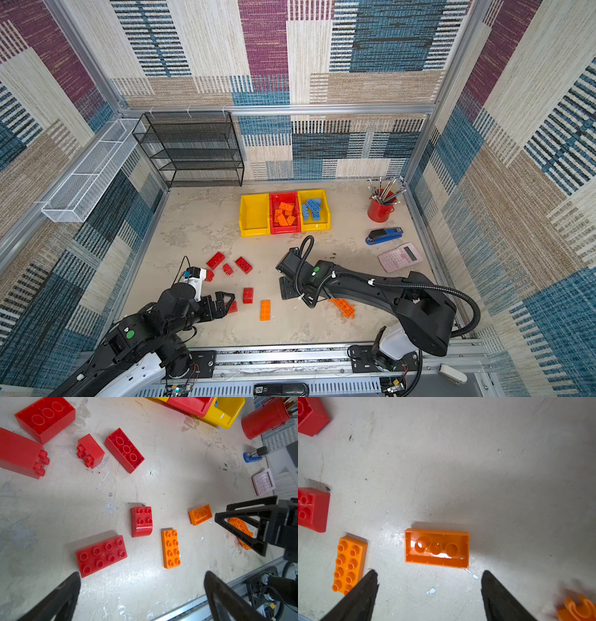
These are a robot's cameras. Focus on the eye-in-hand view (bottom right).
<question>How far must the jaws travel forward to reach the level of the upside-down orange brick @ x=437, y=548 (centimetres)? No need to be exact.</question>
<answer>4</answer>
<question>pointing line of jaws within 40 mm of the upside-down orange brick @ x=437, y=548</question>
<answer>Yes</answer>
